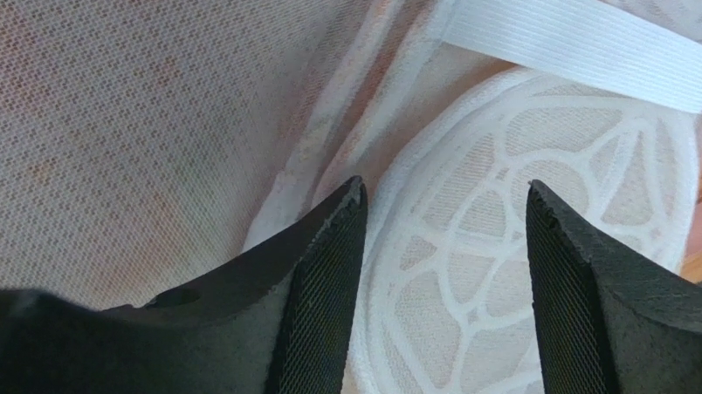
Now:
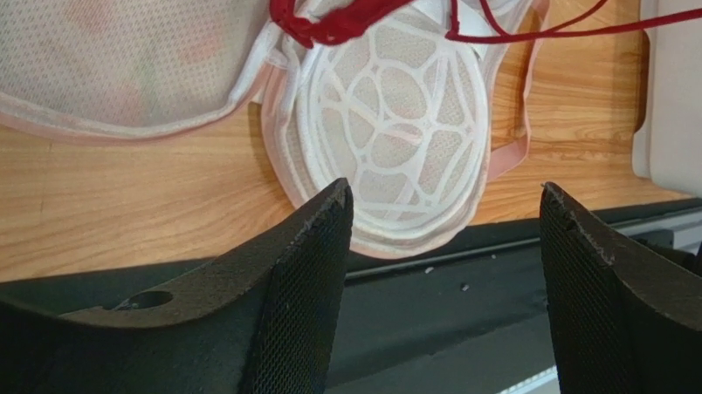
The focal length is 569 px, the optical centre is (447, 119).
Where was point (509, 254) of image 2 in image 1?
hidden
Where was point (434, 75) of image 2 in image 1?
[610, 156]
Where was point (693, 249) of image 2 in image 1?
out of view
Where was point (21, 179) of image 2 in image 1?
out of view
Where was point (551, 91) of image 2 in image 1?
out of view
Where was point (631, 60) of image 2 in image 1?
out of view
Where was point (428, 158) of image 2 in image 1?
hidden
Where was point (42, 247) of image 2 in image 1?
out of view
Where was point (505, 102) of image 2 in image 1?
out of view
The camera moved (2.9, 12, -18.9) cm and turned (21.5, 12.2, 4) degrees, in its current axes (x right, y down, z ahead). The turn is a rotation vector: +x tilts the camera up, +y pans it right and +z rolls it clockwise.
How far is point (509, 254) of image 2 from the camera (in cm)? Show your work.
Same point in image 1: hidden, so can't triangulate
Estimated depth ≈ 47.6 cm
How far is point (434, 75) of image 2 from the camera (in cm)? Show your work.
Same point in image 1: (610, 156)
Lens distortion: small
Without the rotation = (610, 156) rotated by (-21.5, -12.2, -4) degrees = (503, 373)
Disparity in y = 373 − 75 = 298 px
Pixels from centre = 373 − 119 = 254 px
Depth = (focal length × move down − pixels from centre × move ahead) / disparity = (569 × 12 − 254 × (-18.9)) / 298 = (6828 − (-4800.6)) / 298 = 11628.6 / 298 = 39.0 cm
